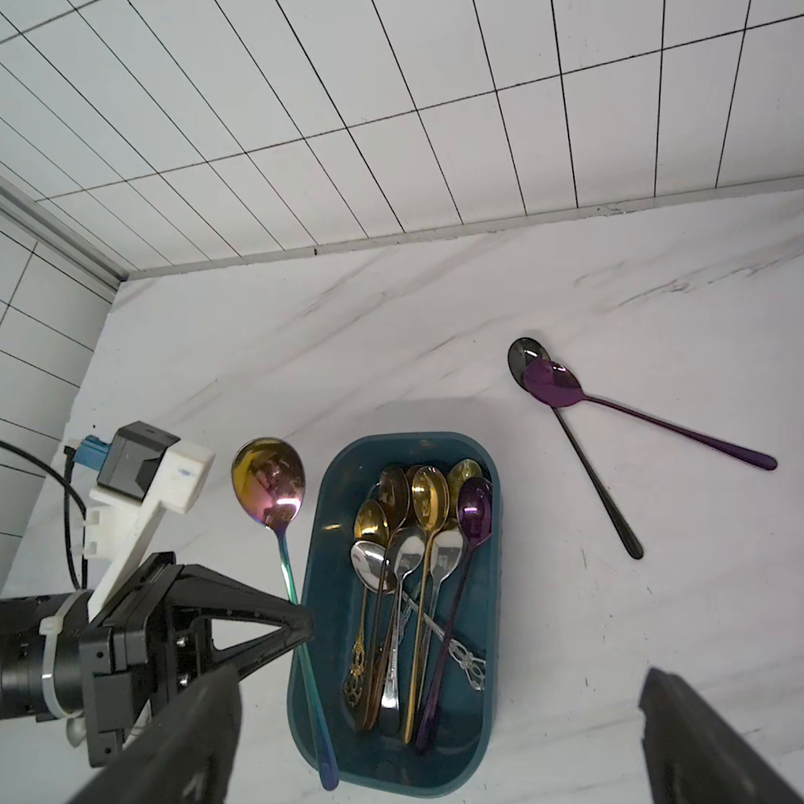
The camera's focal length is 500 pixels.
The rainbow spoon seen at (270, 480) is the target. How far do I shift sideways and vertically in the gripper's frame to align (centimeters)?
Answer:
It's 10.3 centimeters left and 8.1 centimeters down.
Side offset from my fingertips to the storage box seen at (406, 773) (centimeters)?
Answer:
Estimate: 2.4 centimeters left.
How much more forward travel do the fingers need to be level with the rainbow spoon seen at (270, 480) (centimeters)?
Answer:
19.2 centimeters ahead.
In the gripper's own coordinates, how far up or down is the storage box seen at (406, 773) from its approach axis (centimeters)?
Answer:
Move 29.3 centimeters down.
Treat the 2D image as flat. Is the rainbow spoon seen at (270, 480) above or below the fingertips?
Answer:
The rainbow spoon seen at (270, 480) appears above the fingertips in the 2D image.
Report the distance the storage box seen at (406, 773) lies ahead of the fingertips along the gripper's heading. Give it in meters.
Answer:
Still 0.156 meters.
